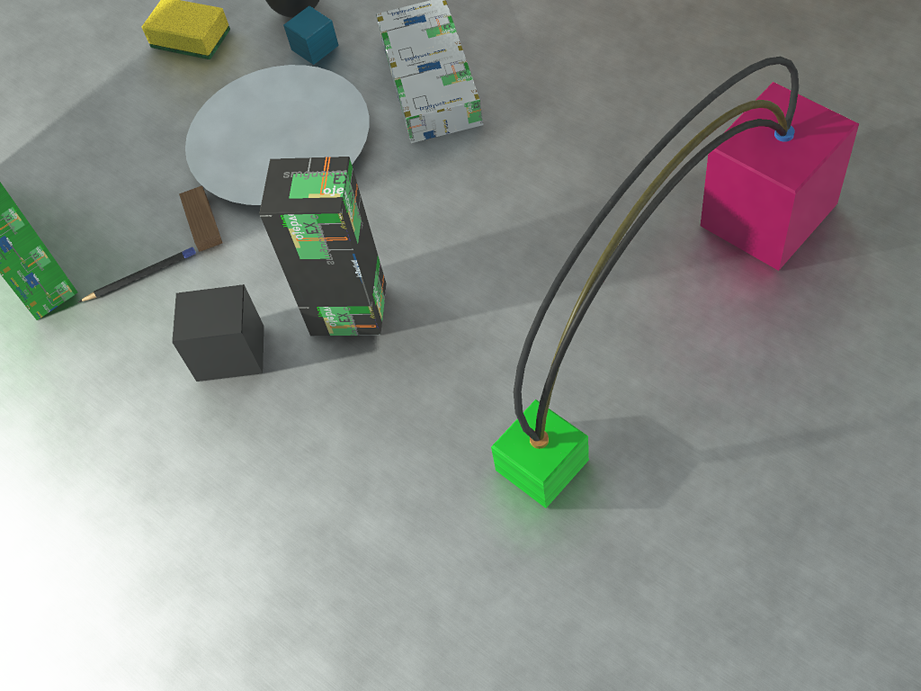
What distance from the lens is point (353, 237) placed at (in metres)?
1.01

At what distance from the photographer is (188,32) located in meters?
1.36

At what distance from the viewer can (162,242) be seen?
122.9 cm

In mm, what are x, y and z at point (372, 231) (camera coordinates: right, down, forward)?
(-95, -123, 1204)

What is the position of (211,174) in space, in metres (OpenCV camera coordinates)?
(-0.281, -0.194, 1.258)

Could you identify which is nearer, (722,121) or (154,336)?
(722,121)

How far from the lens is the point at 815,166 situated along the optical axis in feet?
3.37

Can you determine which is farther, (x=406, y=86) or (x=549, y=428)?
(x=406, y=86)

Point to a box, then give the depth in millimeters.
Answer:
(325, 245), 1006 millimeters

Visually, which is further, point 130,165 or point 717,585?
point 130,165

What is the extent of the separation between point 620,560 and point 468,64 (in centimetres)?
64.1

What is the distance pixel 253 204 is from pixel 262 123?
0.13 metres

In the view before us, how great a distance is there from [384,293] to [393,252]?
0.06 metres

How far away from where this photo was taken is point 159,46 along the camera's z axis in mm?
1392

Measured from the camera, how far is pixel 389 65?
129.9cm

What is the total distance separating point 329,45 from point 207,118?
0.17 meters

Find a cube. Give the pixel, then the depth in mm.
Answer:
(311, 35), 1320 mm

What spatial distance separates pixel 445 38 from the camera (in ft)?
4.24

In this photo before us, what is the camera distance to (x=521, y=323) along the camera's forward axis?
112.0 cm
